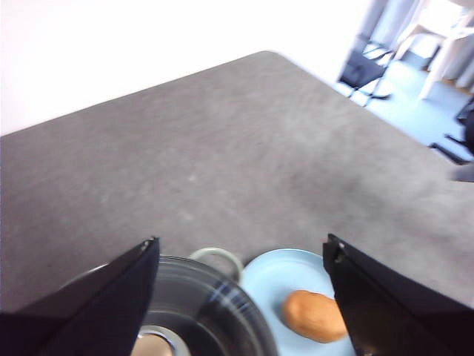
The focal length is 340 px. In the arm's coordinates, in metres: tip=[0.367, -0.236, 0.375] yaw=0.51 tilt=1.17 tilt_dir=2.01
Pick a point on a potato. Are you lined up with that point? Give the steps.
Potato: at (315, 315)
Going straight down, the gripper lands: below the picture
Offset right in the picture ≈ 0.146 m
Offset up in the picture ≈ 0.120 m
Picture right, in the arm's axes = (cos(yaw), sin(yaw)) = (cos(0.51), sin(0.51)) = (0.873, 0.488)
Picture up, in the arm's axes = (-sin(yaw), cos(yaw)) = (-0.488, 0.873)
Move = offset right × picture right + offset up × picture up = 0.146 × (0.873, 0.488) + 0.120 × (-0.488, 0.873) = (0.069, 0.176) m
Target = tip + move = (0.367, -0.236) + (0.069, 0.176) = (0.436, -0.060) m
Length of the move = √(0.069² + 0.176²) = 0.189 m
Lined up (within 0.02 m)? 0.189 ≥ 0.02, so no
